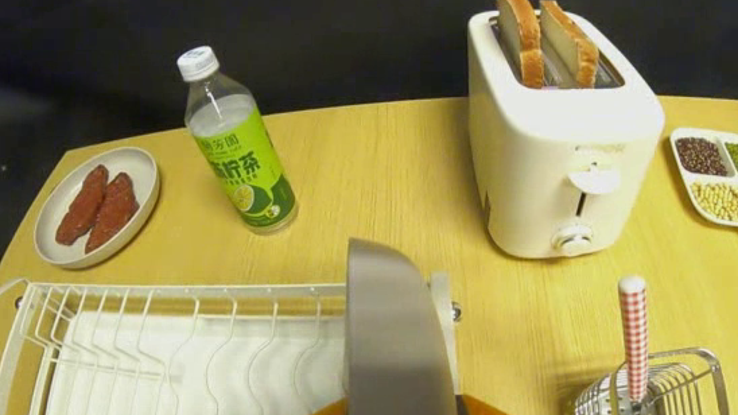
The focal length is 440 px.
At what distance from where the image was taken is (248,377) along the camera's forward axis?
12.52 inches

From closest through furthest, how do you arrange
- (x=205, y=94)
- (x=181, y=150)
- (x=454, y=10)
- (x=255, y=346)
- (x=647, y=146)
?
(x=647, y=146)
(x=205, y=94)
(x=255, y=346)
(x=454, y=10)
(x=181, y=150)

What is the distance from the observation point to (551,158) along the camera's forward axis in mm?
260

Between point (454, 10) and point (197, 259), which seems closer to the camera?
point (197, 259)

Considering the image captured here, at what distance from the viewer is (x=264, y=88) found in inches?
22.97

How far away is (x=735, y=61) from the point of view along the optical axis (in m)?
0.54

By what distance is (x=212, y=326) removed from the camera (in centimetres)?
35.7

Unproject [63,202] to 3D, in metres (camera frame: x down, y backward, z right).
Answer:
(-0.014, -0.496, -0.418)

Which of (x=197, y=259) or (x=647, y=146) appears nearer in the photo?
(x=647, y=146)

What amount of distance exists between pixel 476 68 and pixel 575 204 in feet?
0.49

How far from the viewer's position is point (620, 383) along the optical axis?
202 mm

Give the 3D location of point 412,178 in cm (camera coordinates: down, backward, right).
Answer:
(-3.4, -44.8, 4.4)

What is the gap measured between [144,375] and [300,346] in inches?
6.12

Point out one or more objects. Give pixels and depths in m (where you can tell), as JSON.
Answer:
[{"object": "grey plate", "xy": [399, 400]}, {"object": "green-labelled bottle", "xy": [239, 159], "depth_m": 0.346}, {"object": "spoon", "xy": [634, 361], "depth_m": 0.187}, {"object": "white toaster", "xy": [560, 144], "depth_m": 0.251}, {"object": "white wire dish rack", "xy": [129, 387]}]

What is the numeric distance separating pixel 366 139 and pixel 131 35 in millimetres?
371

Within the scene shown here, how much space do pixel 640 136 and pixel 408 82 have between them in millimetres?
394

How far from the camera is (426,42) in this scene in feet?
1.76

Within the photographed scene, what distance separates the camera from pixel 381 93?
1.968ft
